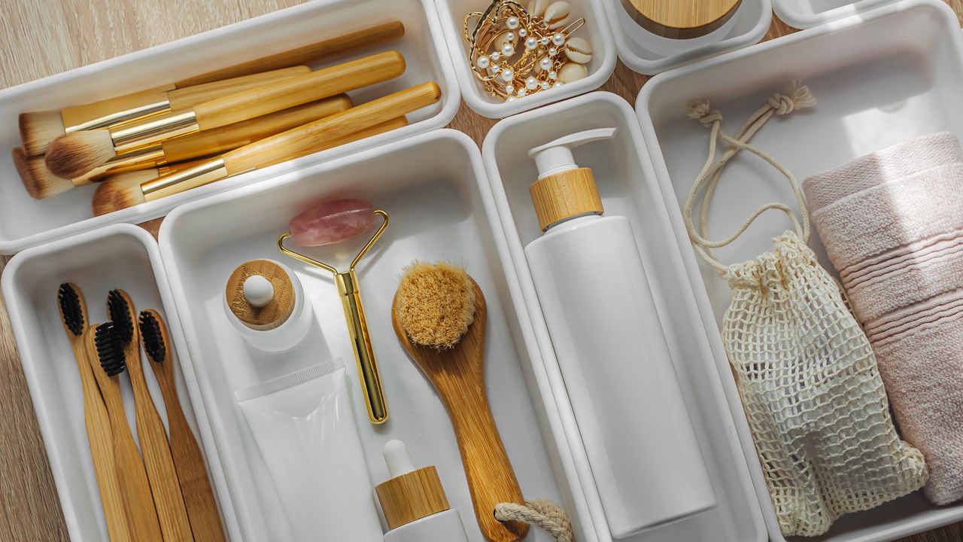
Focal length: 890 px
### If I drew a straight line from the angled blush brush at (220, 112) to the white rectangular divider tray at (418, 229), how long would it be? Answer in inches.
approximately 4.2 inches

### Find the distance between the angled blush brush at (220, 112) and the camera. Answer in inches.
approximately 16.1 inches

### In this photo, does the white rectangular divider tray at (418, 229) lie less than 10 inches from the point the shot was taken from?
no

### What's the camera-distance offset of the point at (163, 13) beyond the white pump bottle at (612, 348)? Answer in inches.
approximately 2.4 inches

### How far would I have to move to get from the mesh soap saver bag at (802, 357) to the rose quartz face roller at (347, 283) in a straight line? Answer in inches.
approximately 8.1 inches

### How far away does the rose quartz face roller sit from the point where this was shot? Answer in inches.
approximately 16.4 inches

